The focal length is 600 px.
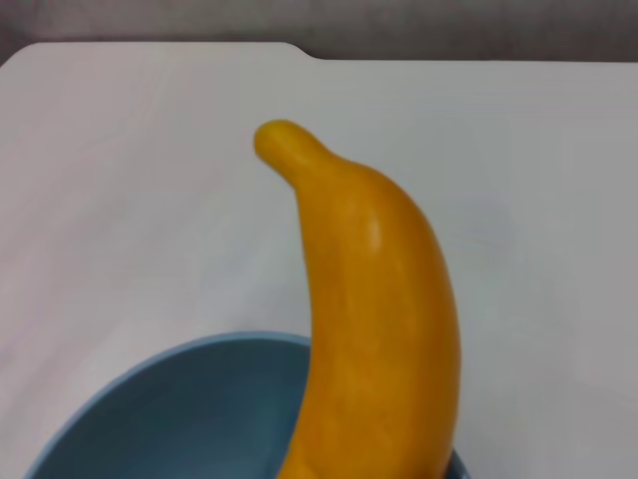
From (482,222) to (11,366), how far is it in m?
0.321

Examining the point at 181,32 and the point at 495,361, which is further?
the point at 181,32

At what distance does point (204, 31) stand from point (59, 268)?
0.912 ft

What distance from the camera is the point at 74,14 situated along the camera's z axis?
64.7 cm

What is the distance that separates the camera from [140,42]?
0.654 meters

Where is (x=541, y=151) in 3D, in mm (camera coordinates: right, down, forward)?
(139, -58, 391)

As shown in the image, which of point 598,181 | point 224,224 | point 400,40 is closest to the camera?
point 598,181

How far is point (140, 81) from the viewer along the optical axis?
60.8 centimetres

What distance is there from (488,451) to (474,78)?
28.7 cm

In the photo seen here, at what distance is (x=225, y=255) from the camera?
41.3cm

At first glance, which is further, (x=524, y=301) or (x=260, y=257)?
(x=260, y=257)

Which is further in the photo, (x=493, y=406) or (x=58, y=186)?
(x=58, y=186)

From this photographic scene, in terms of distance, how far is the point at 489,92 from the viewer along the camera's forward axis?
0.444 meters

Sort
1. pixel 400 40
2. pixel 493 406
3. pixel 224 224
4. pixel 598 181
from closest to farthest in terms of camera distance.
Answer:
pixel 493 406 < pixel 598 181 < pixel 224 224 < pixel 400 40

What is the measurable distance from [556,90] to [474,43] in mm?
102

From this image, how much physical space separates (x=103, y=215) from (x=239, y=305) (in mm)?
173

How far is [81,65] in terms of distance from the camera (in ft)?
2.216

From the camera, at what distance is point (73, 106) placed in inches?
24.28

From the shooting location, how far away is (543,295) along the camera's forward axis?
1.058ft

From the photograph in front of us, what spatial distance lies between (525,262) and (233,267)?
0.608ft

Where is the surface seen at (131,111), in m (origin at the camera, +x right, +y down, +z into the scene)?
(-0.185, -0.123, 0.577)

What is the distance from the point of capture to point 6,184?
1.832ft

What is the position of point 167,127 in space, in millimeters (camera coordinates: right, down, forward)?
(-141, -101, 541)
